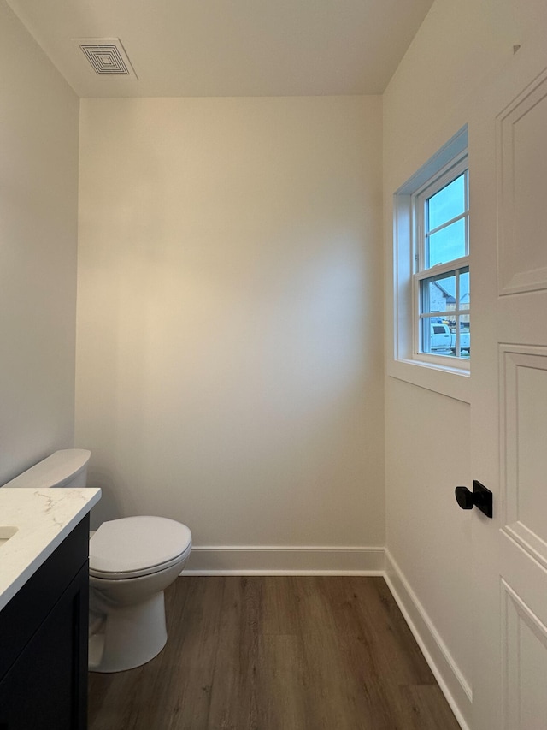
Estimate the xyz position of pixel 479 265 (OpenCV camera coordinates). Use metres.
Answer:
(0.52, -0.25, 0.97)

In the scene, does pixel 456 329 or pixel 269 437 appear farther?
pixel 269 437

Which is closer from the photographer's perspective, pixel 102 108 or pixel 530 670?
pixel 530 670

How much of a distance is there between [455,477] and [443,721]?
32.2 inches

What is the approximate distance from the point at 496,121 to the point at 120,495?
88.4 inches

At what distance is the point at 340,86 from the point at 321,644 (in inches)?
106

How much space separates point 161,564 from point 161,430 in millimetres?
810

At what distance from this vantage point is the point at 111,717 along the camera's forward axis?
131 cm

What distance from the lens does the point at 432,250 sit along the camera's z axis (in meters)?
1.79

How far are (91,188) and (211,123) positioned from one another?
0.75 metres

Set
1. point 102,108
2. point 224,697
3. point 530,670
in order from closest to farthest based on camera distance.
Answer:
point 530,670 < point 224,697 < point 102,108

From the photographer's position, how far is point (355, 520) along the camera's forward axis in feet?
7.00

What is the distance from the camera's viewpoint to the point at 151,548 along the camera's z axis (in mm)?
1522

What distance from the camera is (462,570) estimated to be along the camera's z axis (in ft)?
4.26

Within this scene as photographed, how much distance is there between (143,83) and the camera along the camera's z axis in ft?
6.45

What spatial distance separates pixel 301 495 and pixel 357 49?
221 cm

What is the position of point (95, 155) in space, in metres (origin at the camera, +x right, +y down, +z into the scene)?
(-0.97, -1.14, 2.08)

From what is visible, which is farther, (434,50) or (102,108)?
(102,108)

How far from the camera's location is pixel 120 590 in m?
1.41

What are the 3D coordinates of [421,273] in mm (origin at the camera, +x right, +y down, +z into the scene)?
(704, -434, 1810)

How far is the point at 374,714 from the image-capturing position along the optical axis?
132 centimetres

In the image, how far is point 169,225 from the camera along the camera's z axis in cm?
209

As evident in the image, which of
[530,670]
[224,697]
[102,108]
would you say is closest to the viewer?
[530,670]
